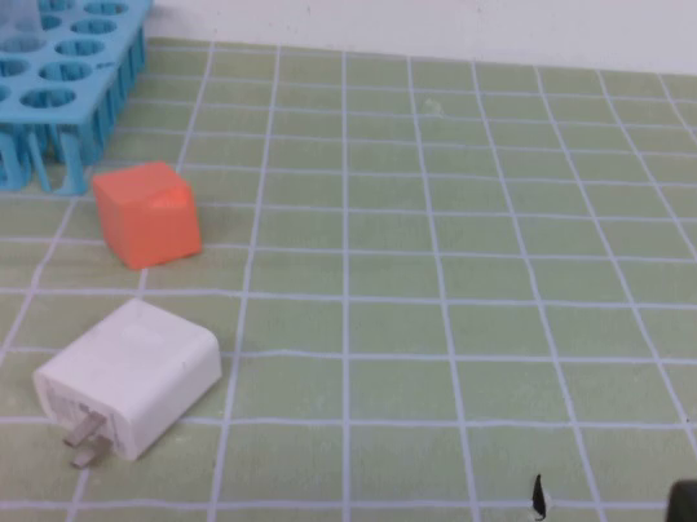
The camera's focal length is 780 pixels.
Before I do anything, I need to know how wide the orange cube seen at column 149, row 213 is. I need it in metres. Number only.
0.050
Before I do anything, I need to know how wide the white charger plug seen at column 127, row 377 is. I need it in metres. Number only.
0.064
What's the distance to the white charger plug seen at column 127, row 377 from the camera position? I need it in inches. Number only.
11.6
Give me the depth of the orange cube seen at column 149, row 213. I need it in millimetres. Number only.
370
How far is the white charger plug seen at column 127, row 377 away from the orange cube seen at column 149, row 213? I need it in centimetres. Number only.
10.6
